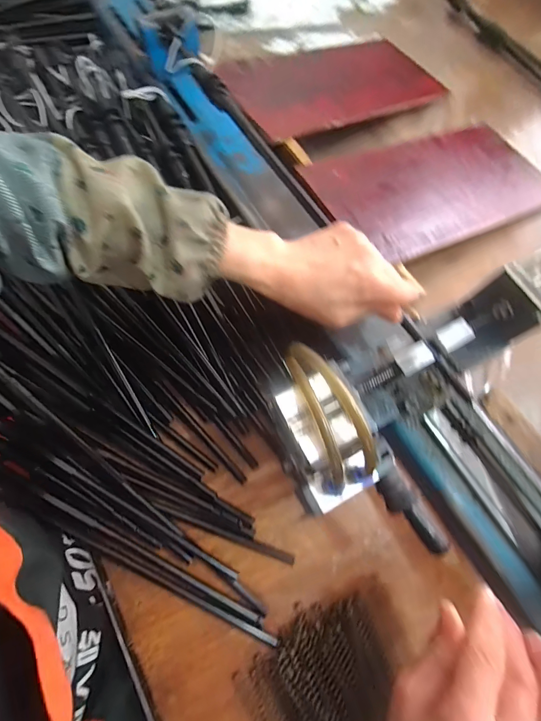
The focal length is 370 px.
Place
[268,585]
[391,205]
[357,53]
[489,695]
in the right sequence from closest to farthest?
[489,695] < [268,585] < [391,205] < [357,53]

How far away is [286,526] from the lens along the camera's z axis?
0.376m

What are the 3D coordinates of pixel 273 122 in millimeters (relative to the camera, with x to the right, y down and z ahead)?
(4, -316, 470)

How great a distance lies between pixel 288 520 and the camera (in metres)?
0.378

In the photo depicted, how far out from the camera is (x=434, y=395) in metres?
0.342

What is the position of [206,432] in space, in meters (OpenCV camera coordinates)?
(-0.072, 0.078, 0.405)

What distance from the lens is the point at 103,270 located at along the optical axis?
0.910 ft

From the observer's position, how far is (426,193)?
0.470 meters

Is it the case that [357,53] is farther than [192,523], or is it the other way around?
[357,53]

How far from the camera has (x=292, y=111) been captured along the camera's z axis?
483 millimetres

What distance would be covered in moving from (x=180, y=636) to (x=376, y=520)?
21.7 centimetres

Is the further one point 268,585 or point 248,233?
point 268,585

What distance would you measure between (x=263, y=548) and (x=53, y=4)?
927 mm

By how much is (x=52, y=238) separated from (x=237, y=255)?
0.410 ft

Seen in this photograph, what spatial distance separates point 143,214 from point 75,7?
0.683 m

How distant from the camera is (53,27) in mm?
582

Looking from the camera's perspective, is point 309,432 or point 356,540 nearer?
point 309,432

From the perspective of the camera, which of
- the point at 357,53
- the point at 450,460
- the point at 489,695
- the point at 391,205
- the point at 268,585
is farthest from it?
the point at 357,53

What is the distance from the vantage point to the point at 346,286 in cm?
28.6

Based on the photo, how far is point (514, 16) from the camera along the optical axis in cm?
71.2

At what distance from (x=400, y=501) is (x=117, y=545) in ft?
0.881

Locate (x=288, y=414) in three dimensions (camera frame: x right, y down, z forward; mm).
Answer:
(11, 36, 251)

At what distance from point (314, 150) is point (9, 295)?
45.6 centimetres
